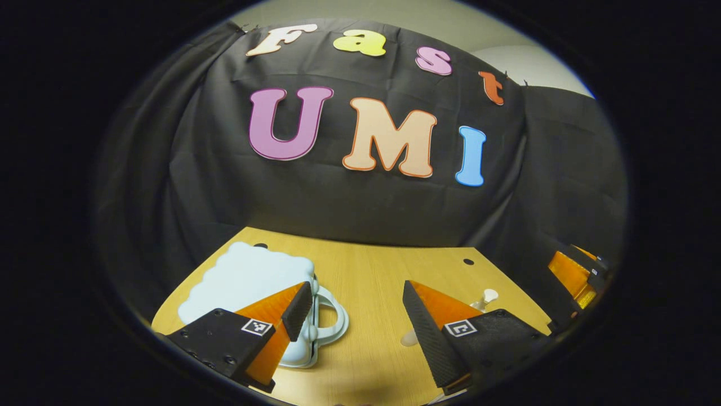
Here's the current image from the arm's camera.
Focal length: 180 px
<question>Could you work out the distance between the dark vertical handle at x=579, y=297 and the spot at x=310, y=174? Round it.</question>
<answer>no dark vertical handle visible</answer>
<question>Can the camera see the table right now? Reply YES or NO.</question>
<answer>YES</answer>
